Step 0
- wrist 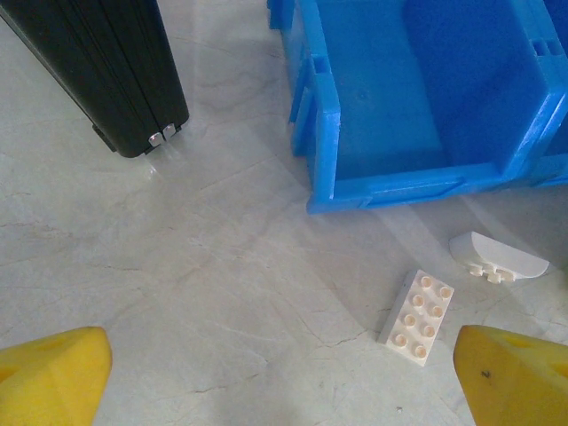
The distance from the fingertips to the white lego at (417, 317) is 0.197 m.
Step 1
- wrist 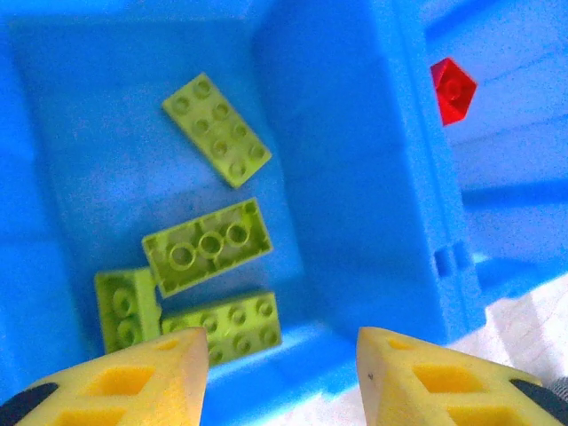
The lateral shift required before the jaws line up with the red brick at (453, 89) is 0.119 m to the right.
